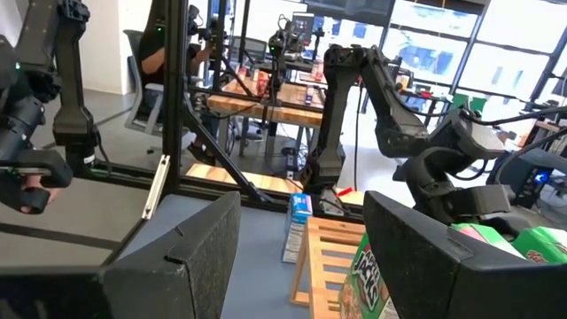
Question: What's the remaining forward stroke to the blue cereal box near (x=299, y=211)? Roughly is fine. Spell it out.
Answer: Thirty-seven centimetres

Question: Report the blue cereal box near (x=299, y=211)'s offset above or below the gripper's aim line in the tool frame. Roughly is fine. Spell it out.
Answer: Twenty-two centimetres down

